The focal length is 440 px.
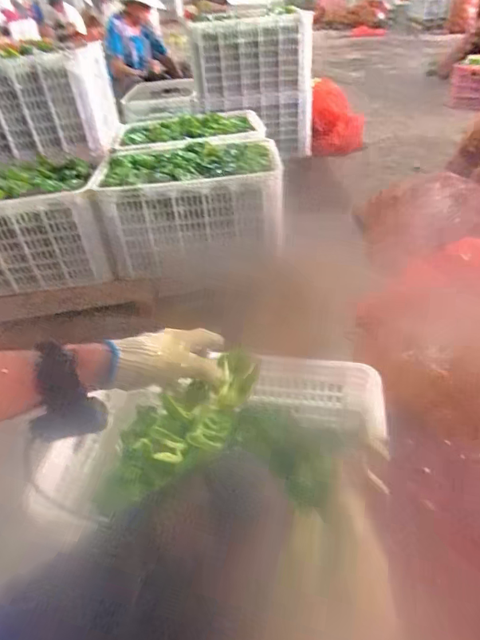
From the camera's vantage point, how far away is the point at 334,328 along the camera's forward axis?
1398 mm

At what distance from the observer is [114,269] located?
49.87 inches

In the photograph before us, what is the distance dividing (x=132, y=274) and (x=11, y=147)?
562 mm

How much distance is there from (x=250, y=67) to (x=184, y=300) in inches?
41.98

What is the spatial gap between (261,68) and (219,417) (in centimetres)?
151.2

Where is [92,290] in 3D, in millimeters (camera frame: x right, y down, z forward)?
(-438, -88, 1299)

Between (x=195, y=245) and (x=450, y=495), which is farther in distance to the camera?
(x=195, y=245)

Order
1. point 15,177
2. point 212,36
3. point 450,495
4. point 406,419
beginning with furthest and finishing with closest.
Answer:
point 212,36 > point 15,177 > point 406,419 > point 450,495

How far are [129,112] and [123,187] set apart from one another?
1021mm

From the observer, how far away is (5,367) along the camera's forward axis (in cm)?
43.8

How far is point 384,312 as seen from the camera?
4.387 feet

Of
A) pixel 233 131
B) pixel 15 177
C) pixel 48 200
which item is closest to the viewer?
pixel 48 200

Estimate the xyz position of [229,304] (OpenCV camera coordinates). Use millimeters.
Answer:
(-32, -46, 1336)

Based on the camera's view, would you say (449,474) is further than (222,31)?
No

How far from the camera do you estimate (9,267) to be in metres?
1.23

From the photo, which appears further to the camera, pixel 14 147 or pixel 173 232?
pixel 14 147

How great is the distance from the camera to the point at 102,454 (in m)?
0.84

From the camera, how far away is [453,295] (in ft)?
3.86

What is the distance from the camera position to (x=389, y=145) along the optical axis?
254.3 cm

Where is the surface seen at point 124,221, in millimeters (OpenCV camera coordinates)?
(-316, -271, 1200)

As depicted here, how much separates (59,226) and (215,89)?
1045mm

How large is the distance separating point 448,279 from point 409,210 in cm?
44.5

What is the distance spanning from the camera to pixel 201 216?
1173 mm
